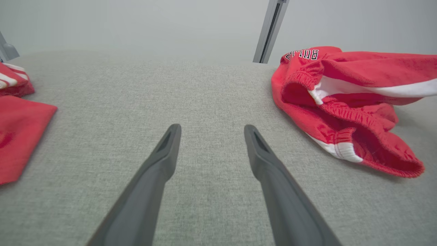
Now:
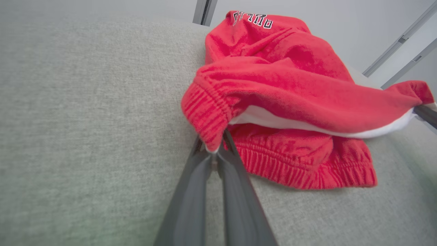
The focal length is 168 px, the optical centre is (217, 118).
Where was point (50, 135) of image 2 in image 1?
[200, 134]
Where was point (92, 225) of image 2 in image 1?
[227, 176]
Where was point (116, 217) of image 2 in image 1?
[237, 175]
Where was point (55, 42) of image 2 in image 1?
[187, 86]
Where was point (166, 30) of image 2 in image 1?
[243, 73]
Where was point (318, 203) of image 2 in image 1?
[366, 194]
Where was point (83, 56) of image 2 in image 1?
[203, 94]
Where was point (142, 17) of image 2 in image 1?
[226, 65]
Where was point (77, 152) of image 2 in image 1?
[214, 143]
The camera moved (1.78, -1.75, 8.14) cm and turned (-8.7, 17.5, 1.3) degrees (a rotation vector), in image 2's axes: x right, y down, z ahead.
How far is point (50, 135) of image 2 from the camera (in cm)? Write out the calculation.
Same point in image 1: (200, 134)
Lens distortion: too large to triangulate
Estimated depth ≈ 8.6 cm
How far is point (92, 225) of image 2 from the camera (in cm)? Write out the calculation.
Same point in image 1: (227, 176)
Lens distortion: too large to triangulate
Estimated depth ≈ 7.0 cm
